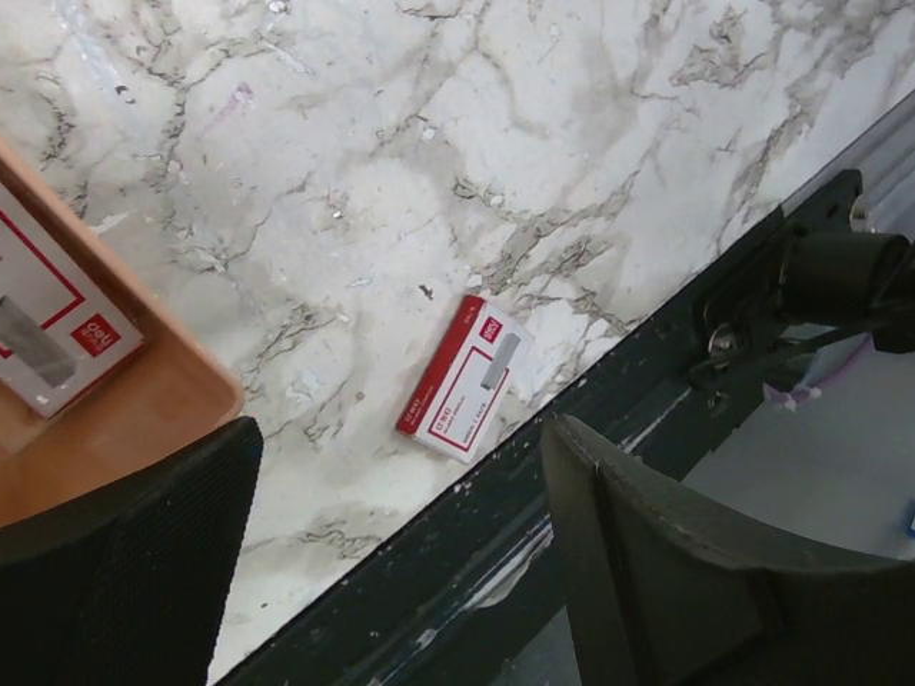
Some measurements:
Tell me the actual length of the red-and-white pack at [446, 418].
[a] 6.6 cm
[b] 12.6 cm
[a]
